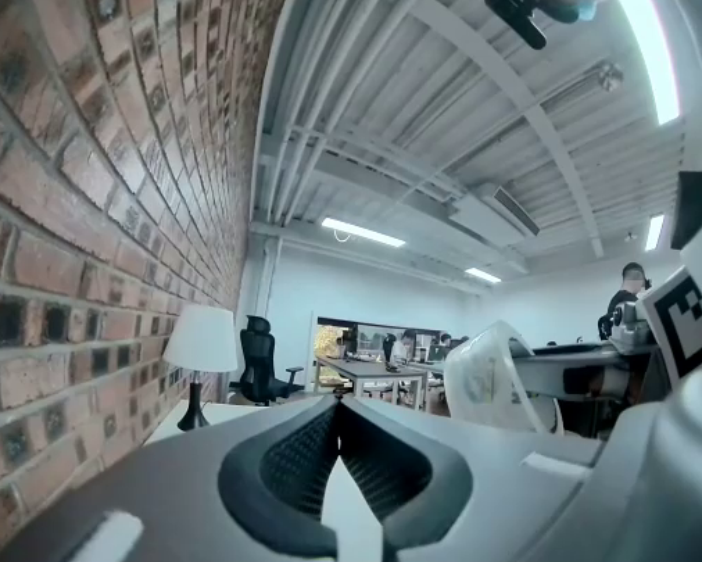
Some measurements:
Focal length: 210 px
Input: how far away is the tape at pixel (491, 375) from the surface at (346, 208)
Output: 3.25 metres
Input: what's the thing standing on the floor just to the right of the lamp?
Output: a black office chair
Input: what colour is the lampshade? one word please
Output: white
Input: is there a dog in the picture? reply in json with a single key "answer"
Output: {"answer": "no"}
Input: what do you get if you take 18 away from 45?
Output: it's 27
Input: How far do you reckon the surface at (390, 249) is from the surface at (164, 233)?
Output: 3.66 metres
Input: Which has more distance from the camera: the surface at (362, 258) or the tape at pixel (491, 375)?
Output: The surface at (362, 258)
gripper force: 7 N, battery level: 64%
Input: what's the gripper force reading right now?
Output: the gripper force is 7 N.
